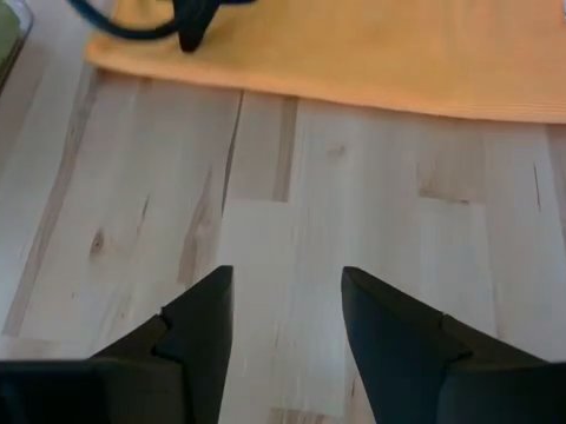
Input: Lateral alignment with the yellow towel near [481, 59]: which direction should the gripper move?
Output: Right.
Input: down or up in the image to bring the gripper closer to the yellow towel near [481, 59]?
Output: Up.
